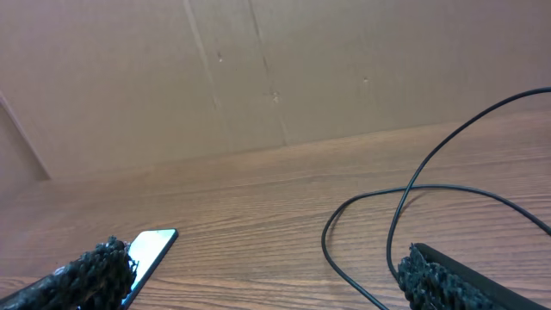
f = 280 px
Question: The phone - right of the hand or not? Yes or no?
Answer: no

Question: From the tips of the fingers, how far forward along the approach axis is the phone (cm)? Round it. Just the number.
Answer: 26

